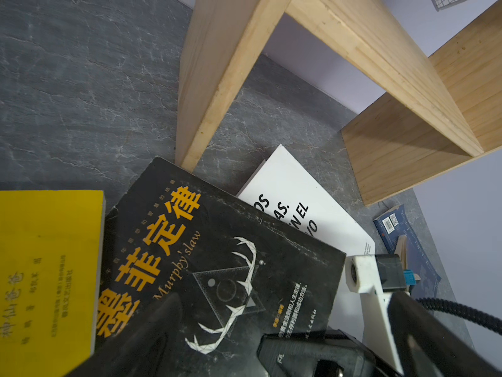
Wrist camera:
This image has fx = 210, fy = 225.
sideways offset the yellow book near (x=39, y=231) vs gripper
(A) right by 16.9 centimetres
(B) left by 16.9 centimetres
B
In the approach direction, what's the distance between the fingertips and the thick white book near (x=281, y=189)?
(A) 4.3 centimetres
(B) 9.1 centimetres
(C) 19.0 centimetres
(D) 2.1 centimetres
C
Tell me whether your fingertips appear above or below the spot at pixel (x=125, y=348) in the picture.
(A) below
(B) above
B
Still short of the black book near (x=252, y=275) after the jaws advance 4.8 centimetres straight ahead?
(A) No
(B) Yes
B
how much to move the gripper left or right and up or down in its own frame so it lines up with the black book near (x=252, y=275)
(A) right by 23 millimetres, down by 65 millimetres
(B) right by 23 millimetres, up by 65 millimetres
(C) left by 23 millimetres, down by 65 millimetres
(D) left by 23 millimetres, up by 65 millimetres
C
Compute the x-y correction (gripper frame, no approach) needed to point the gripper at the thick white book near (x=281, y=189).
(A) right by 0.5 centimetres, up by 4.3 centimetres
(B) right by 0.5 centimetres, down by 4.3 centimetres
B
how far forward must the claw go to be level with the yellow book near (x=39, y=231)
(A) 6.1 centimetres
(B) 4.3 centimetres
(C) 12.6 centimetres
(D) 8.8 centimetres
A
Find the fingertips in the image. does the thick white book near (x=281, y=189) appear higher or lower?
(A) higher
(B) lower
A
